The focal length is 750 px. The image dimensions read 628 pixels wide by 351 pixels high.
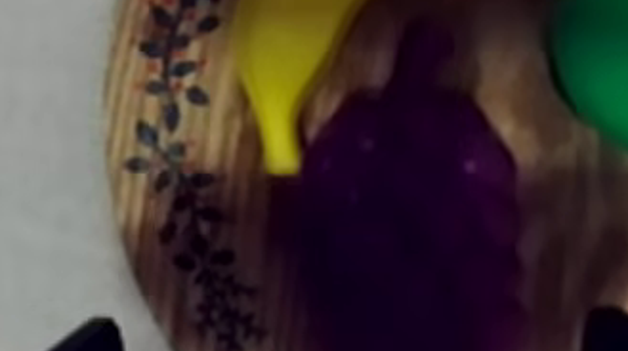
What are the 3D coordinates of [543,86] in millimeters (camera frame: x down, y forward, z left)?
(-28, 225, -72)

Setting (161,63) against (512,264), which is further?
(161,63)

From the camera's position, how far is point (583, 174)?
22.6 cm

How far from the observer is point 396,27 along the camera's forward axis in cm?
22.6

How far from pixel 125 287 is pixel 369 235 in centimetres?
9.4

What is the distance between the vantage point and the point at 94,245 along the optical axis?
0.235 m

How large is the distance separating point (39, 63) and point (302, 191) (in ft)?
0.337

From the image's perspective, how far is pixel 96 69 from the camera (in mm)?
231

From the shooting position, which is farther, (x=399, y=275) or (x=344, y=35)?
(x=344, y=35)

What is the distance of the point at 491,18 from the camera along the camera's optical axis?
0.225 m

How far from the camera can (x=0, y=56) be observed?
0.233 metres

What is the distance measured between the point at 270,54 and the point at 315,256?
0.185ft

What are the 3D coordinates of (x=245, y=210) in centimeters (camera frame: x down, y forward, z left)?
(1.1, 22.5, 2.1)

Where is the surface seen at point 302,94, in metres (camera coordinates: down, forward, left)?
(-0.023, 0.209, 0.003)

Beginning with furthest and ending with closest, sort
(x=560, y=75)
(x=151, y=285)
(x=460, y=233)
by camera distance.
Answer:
(x=151, y=285), (x=560, y=75), (x=460, y=233)

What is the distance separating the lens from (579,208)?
0.226 meters

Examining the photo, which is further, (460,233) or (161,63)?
(161,63)

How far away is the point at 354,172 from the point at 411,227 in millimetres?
20

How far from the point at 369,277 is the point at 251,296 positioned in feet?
0.176

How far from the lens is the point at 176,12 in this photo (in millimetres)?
221

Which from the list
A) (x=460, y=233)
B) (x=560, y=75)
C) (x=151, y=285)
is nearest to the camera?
(x=460, y=233)

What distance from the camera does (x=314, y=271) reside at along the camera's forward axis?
0.200 m
